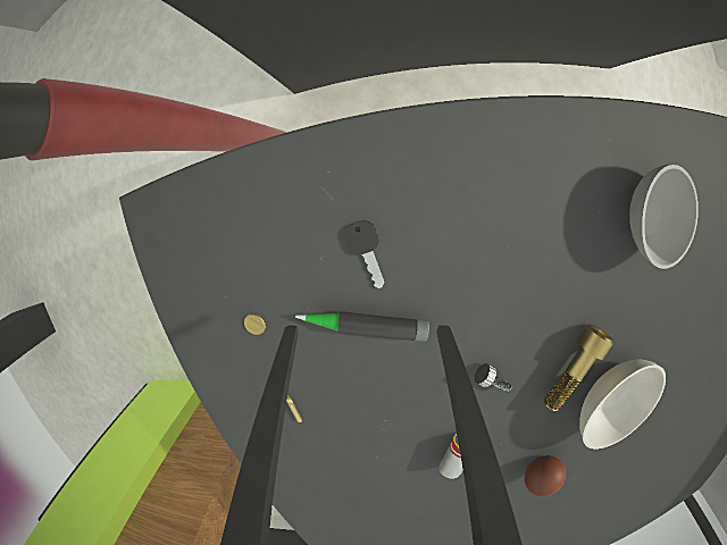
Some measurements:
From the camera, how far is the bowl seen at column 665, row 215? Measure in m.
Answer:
0.185 m or so.
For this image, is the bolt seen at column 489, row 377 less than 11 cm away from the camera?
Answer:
No
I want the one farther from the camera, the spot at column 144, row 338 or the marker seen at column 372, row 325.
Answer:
It's the spot at column 144, row 338.
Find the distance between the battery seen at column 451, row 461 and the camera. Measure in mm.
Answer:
Estimated at 262 mm.
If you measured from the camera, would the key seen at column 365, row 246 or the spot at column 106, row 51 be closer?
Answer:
The key seen at column 365, row 246 is nearer.
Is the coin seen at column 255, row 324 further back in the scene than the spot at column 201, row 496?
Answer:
No
